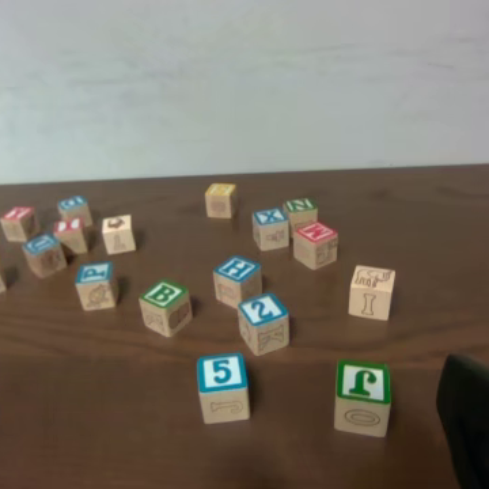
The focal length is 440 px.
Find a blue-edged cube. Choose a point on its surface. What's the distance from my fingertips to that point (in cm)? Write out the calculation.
Where the fingertips would meet: pixel (205, 403), depth: about 9.5 cm
Blue-edged cube: pixel (239, 272), depth: about 36.2 cm
Forward = object depth - fingertip depth = 36.2 - 9.5 = 26.7 cm
Right of the fingertips: about 2.8 cm
Down from the fingertips: about -0.9 cm
Distance = sqrt(forward^2 + right^2 + down^2) = sqrt(26.7^2 + 2.8^2 + (-0.9)^2) = 26.9 cm
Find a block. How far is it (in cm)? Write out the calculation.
Position in the image: (363, 395)
Edges: (359, 433), (366, 363)
Apparent size = sqrt((366 - 359)^2 + (433 - 363)^2) = 70 px
True size: about 4.1 cm
Distance = focal length * true size / apparent size = 440 * 4.1 / 70 = 25.8 cm
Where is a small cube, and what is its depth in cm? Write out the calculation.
Position in the image: (371, 285)
Edges: (367, 317), (374, 268)
Apparent size = sqrt((374 - 367)^2 + (317 - 268)^2) = 49 px
True size: about 3.8 cm
Distance = focal length * true size / apparent size = 440 * 3.8 / 49 = 34.1 cm
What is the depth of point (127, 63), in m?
0.56
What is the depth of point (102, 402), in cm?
30.4
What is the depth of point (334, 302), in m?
0.37
